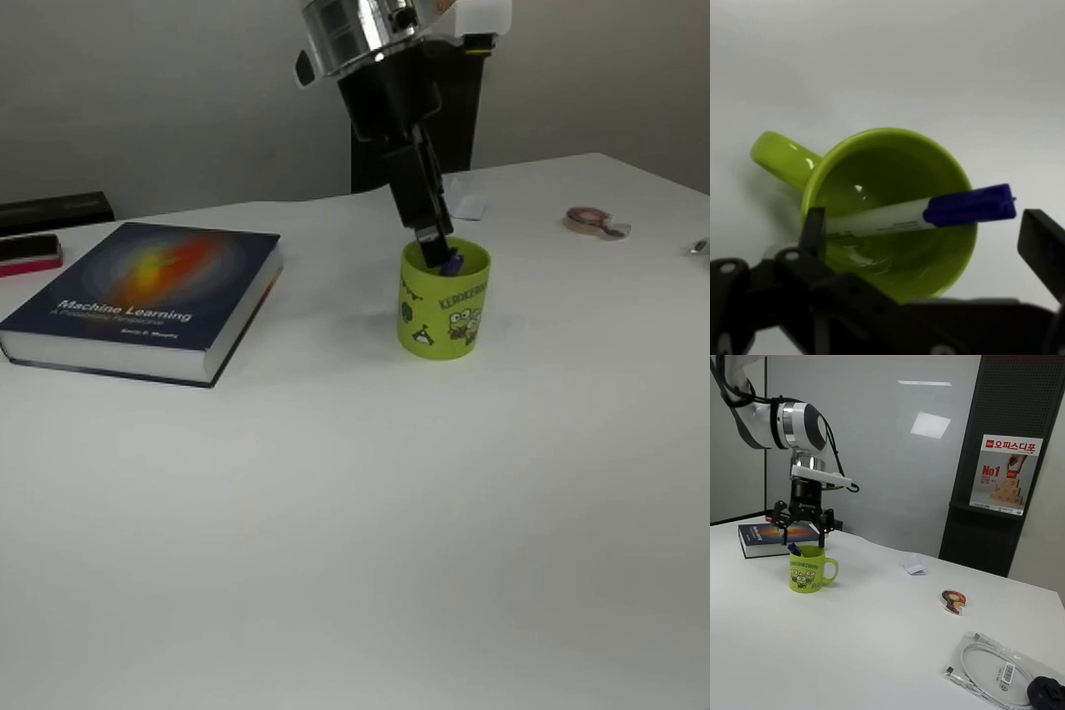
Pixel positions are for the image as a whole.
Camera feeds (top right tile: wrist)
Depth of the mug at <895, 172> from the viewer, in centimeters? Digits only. 22.5
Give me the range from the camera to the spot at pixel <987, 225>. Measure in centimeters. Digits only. 28.7
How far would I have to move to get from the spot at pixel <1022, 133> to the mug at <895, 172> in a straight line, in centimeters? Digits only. 13.1
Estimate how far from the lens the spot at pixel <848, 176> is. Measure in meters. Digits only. 0.246
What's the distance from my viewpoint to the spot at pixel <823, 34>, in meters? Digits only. 0.268
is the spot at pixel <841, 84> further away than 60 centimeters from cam no
